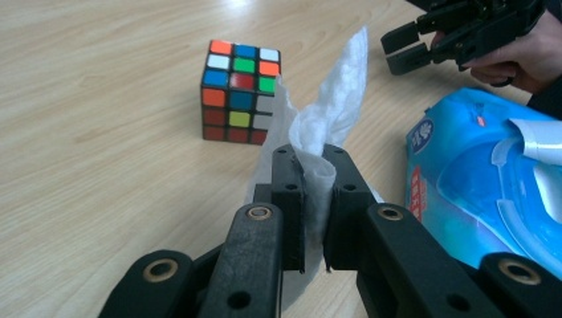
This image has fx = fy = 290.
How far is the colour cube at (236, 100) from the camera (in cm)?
23.0
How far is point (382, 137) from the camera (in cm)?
27.8
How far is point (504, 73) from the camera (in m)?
0.313
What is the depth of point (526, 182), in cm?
17.7
